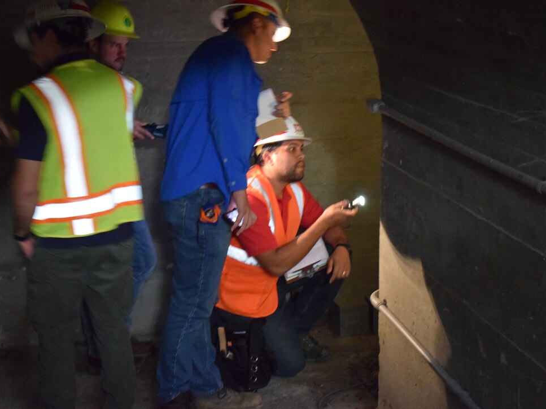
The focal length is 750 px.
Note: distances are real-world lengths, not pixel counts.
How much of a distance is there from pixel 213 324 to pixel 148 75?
58.2 inches

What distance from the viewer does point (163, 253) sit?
4.64 metres

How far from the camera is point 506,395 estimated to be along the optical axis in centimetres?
244

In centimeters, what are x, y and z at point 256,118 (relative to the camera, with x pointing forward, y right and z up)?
(362, -8, 41)

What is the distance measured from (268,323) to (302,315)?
1.08 ft

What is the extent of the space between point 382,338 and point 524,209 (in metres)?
1.58

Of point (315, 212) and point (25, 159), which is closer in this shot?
point (25, 159)

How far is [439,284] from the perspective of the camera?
2859 millimetres

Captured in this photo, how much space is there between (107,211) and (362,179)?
218 cm

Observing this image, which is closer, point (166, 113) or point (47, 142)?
point (47, 142)

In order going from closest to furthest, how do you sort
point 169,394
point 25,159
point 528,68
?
point 528,68
point 25,159
point 169,394

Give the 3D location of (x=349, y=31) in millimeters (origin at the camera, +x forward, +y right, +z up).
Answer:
(4454, 455, 1027)

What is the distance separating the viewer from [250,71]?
3381 mm

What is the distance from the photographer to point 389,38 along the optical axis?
9.57ft

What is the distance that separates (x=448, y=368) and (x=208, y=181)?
1.32 m

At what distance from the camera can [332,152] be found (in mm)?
4673

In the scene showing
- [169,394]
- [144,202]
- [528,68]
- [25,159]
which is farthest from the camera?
[144,202]

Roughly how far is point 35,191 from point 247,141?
1.01 m

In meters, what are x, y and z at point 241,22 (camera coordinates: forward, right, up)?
(3.47, -0.14, 0.84)

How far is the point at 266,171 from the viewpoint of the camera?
13.2ft

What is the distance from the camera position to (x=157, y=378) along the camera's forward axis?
3.78 meters

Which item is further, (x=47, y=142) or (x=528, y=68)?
(x=47, y=142)

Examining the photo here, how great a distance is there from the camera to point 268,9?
3430 millimetres
